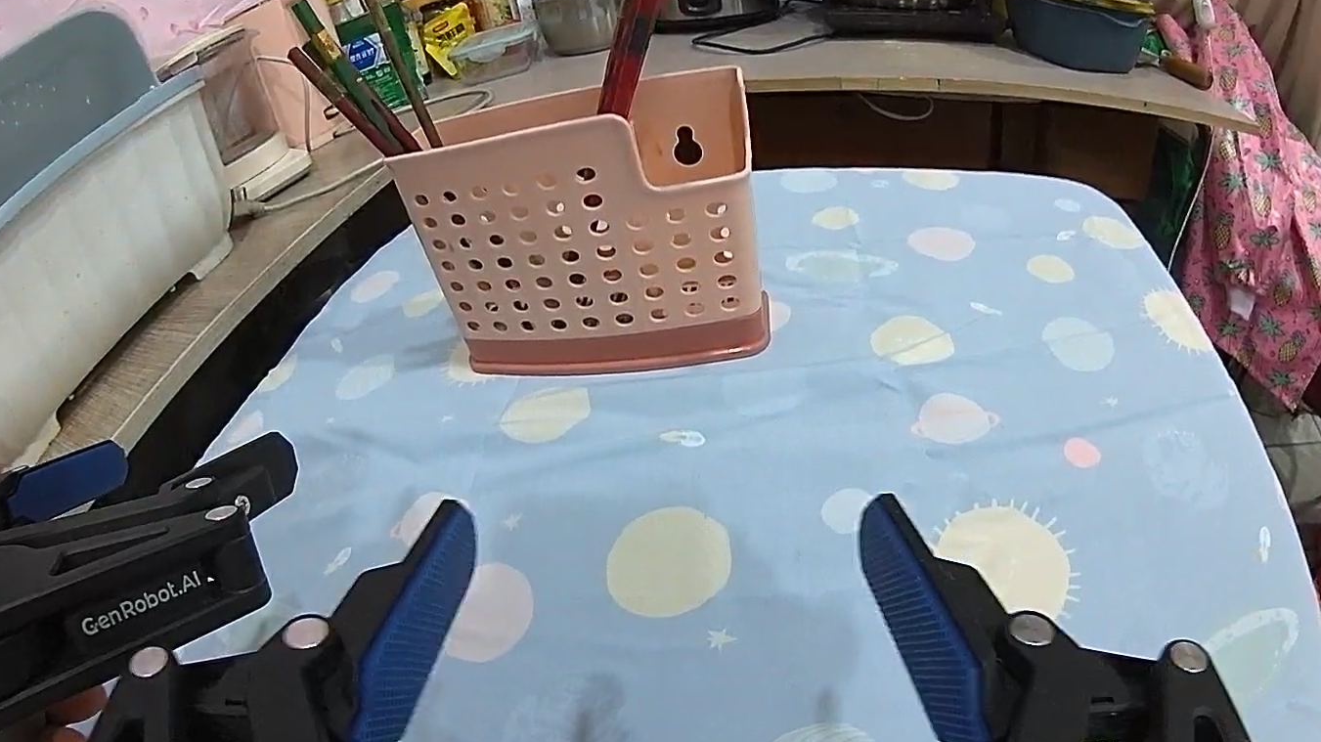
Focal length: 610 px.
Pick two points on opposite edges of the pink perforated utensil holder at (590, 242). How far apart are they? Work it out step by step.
True span ≈ 15.9 cm
Edge pixels: (561, 94), (602, 371)
Span in pixels = √((602 - 561)² + (371 - 94)²) = 280 px
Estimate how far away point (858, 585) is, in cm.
21.8
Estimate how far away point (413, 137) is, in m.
0.293
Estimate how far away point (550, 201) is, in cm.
28.6
